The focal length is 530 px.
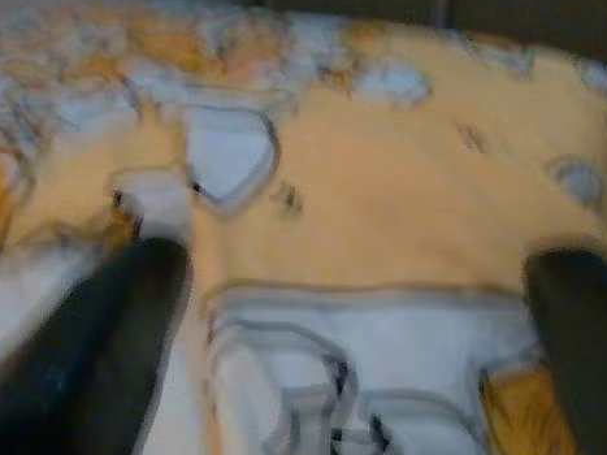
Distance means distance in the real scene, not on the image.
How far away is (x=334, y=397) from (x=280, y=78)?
0.52m

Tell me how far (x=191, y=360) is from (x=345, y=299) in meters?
0.10

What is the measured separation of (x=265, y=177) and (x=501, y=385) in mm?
217

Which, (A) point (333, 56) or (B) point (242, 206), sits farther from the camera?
(A) point (333, 56)

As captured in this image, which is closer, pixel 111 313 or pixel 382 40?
pixel 111 313

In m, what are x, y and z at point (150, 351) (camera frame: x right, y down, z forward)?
(-0.025, 0.020, 0.087)

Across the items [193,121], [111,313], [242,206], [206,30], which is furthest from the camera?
[206,30]

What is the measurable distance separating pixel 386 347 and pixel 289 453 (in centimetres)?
8.6

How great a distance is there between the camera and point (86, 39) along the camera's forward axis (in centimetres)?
98.1

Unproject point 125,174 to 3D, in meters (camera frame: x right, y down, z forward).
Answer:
(-0.144, -0.043, 0.433)

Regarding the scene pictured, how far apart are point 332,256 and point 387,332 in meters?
0.06

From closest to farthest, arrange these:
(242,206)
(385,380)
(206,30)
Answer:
(385,380) → (242,206) → (206,30)

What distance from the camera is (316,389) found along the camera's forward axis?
290mm

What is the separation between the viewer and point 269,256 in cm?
35.0

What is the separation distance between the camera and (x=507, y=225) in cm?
38.8

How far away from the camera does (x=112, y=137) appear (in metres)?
0.50

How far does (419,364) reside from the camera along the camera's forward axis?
1.037 ft

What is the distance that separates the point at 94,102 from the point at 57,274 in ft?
1.15

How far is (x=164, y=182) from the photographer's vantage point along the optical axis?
42.0cm

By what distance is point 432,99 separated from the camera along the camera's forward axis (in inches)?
25.23

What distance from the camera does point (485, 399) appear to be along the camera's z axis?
0.33m

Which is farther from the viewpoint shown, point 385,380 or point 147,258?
point 385,380

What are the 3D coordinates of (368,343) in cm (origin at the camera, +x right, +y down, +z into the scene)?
(3.9, 6.9, 31.7)
